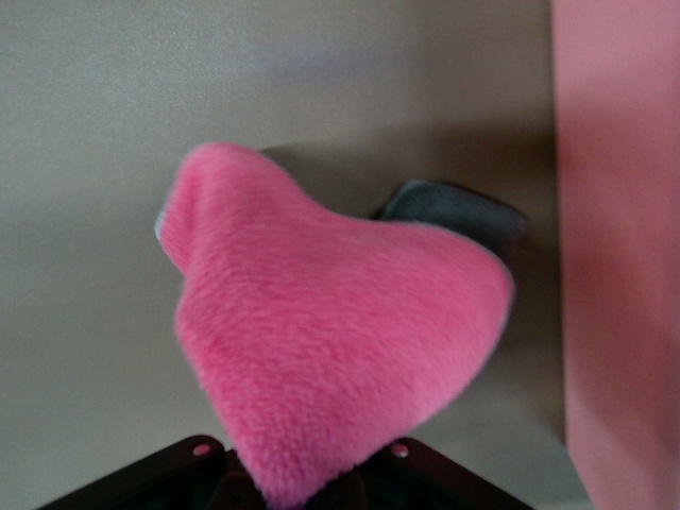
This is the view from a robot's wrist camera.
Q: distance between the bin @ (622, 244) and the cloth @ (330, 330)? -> It's about 111 mm.
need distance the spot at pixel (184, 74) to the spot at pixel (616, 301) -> They're about 203 mm apart.
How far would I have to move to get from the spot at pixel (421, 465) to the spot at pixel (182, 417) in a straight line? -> Roughly 191 mm in a straight line.
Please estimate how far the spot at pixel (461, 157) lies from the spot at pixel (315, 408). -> About 138 mm.
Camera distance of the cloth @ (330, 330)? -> It's 114 mm away.
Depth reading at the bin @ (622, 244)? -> Somewhere near 146 mm.
